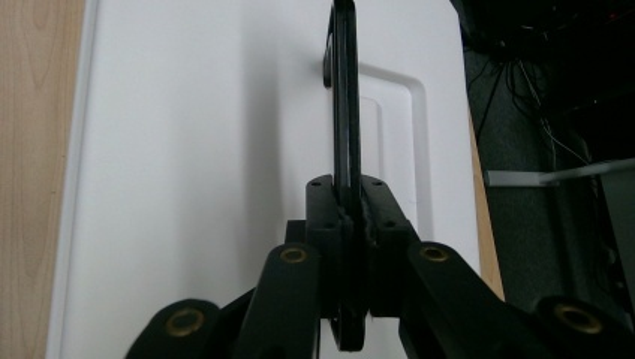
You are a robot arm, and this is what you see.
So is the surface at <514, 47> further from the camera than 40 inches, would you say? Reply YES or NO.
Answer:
YES
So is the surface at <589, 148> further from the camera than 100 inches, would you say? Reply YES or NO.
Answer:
NO
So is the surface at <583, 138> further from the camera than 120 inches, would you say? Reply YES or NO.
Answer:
NO
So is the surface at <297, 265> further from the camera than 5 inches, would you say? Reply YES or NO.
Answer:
NO
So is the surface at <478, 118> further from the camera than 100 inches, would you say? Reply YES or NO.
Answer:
NO
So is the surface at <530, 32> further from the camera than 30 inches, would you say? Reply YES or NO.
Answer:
YES
